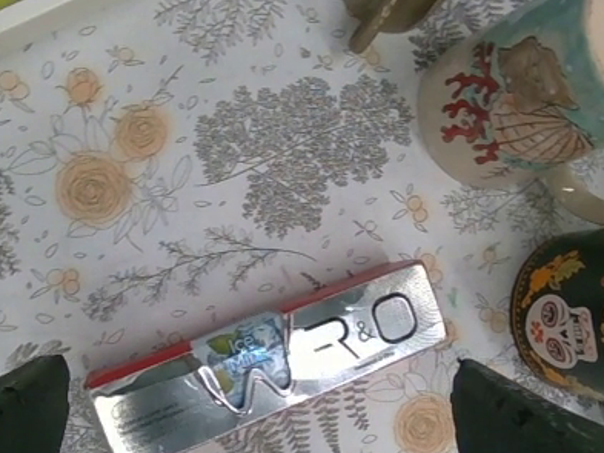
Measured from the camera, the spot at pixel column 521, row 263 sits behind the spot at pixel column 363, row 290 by 2.9in.
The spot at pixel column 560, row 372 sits 15.2in from the camera.
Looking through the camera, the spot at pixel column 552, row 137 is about 13.0in away.
